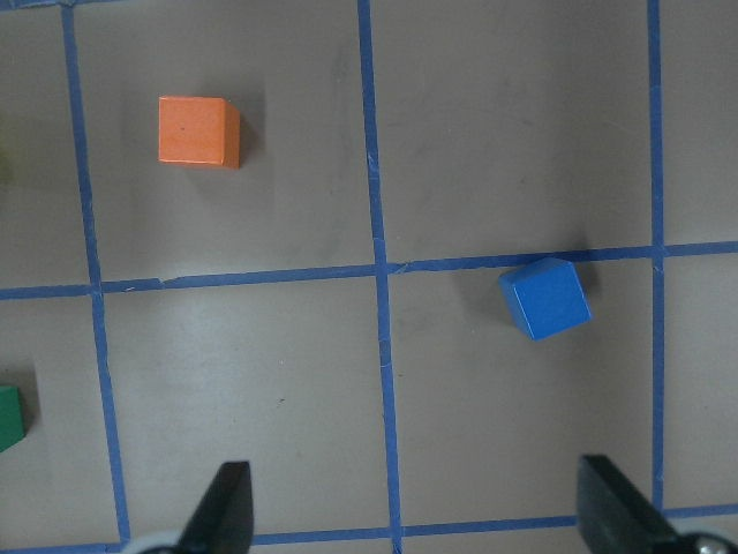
### In a mirror-image copy of this picture, where would the green block @ 12,421 be relative to the blue block @ 544,294: left or right?
Right.

### Taking the top-left corner as the origin, which would have the maximum y pixel coordinate, the green block @ 12,421 or the blue block @ 544,294?
The green block.

### If you subtract the horizontal image position of the blue block @ 544,294 from that of the green block @ 12,421, measured from the left edge, is the result positive?
No.

